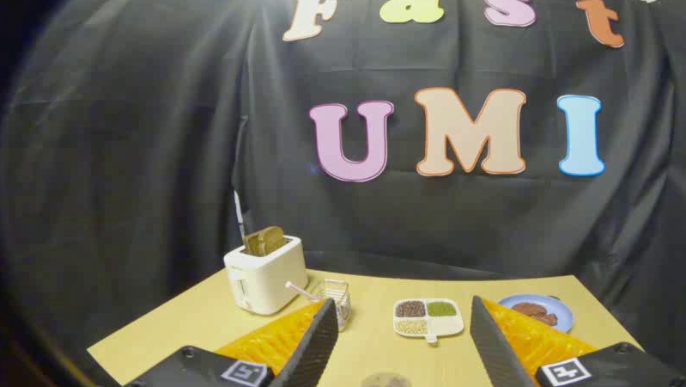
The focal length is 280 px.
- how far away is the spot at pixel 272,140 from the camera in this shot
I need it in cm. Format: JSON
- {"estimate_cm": 105.1}
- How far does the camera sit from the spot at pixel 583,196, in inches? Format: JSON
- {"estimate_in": 27.1}
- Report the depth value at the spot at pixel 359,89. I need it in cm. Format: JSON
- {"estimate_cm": 90.9}
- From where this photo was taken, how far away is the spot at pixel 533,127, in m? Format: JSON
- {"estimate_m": 0.733}
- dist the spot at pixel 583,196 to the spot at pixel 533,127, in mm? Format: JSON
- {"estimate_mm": 328}
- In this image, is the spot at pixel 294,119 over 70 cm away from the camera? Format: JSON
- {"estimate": true}
